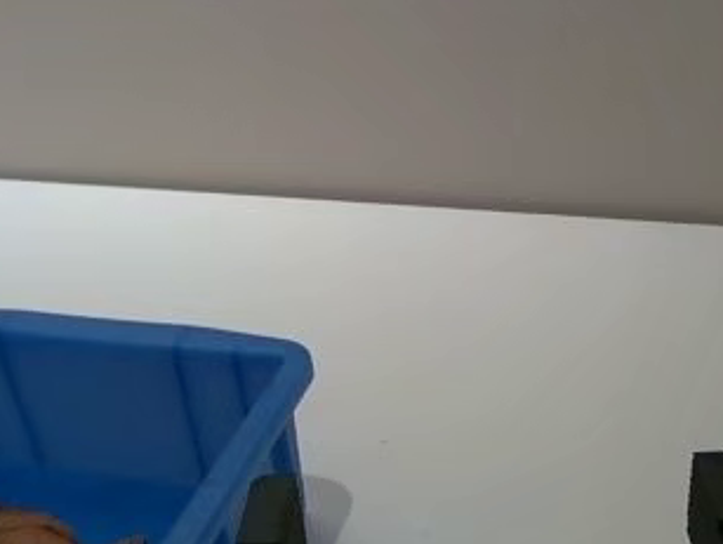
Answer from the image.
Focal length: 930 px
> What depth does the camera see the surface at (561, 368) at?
That's 16.6 inches.
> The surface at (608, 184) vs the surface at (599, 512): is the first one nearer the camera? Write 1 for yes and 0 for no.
0
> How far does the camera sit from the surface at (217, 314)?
Approximately 19.2 inches.
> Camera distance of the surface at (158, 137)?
The camera is 24.0 inches from the surface at (158, 137).
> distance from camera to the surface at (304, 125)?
It's 22.7 inches away.
